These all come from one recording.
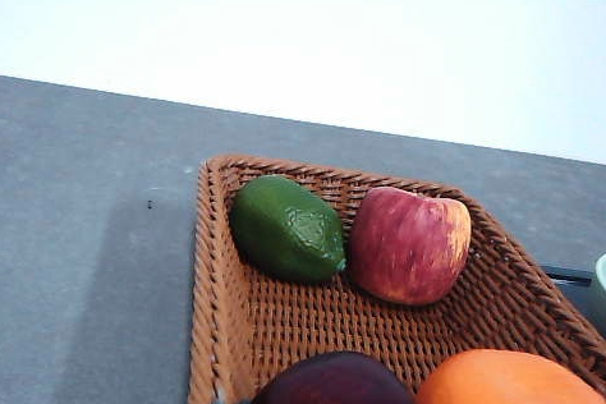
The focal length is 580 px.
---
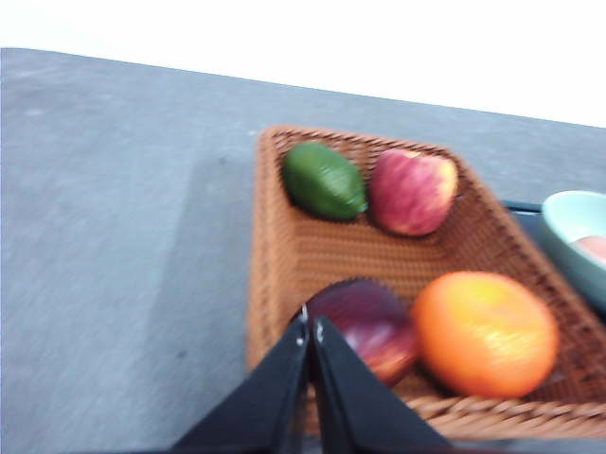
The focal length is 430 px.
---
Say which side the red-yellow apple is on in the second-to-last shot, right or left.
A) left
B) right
B

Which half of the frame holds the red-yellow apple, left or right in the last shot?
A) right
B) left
A

